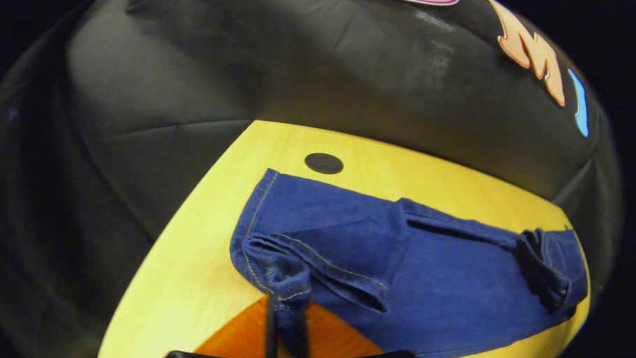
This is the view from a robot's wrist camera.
Range to pixel (239, 135)? A rough figure will do. -> 409 millimeters
Is pixel (407, 308) more in the foreground than pixel (183, 54)? -> yes
What is the depth value of pixel (203, 289)? A rough figure will do. -> 127 millimeters
Could you figure out which of pixel (331, 93) and pixel (204, 327) is farther away? -> pixel (331, 93)
How far away from the viewer does pixel (408, 324) sit? A rough figure will do. -> 120 millimeters
What's the spatial distance between pixel (407, 308) and pixel (331, 93)? A rough figure will do. -> 365 millimeters
